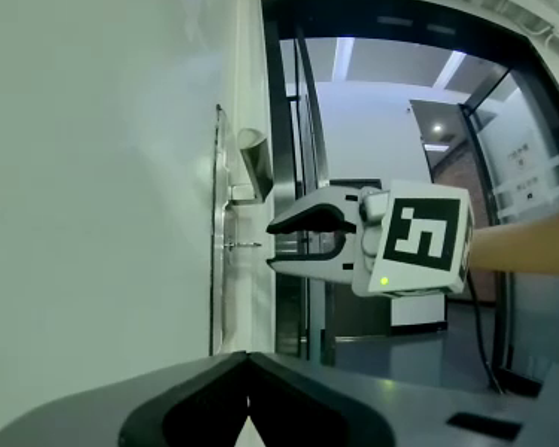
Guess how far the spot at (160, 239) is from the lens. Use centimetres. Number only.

14.8

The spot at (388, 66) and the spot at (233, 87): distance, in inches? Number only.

177.5

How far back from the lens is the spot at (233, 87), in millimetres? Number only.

387

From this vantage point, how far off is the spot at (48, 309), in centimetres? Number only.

5.7

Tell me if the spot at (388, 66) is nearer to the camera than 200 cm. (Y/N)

N

